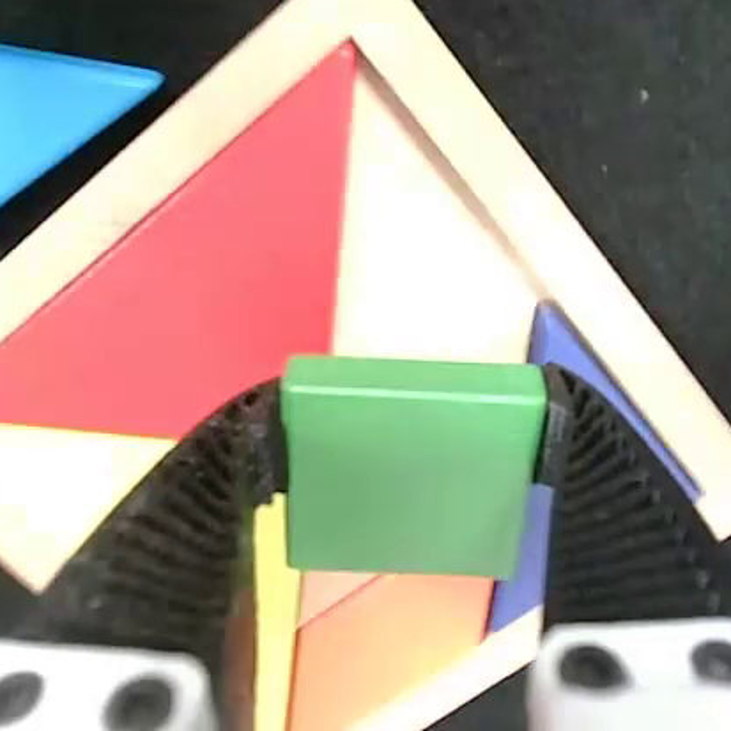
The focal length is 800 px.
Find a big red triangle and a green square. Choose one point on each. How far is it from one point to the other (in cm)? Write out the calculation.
Big red triangle: at (193, 296), depth ~ 13.7 cm
Green square: at (411, 462), depth ~ 12.3 cm
Gap across the image ~ 4.5 cm
Depth gap = 13.7 - 12.3 = 1.4 cm
Distance = sqrt(gap across the image**2 + depth gap**2) = sqrt(4.5**2 + 1.4**2) = 4.7 cm
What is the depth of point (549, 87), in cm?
13.3
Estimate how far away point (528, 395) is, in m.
0.118
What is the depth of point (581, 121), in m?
0.135
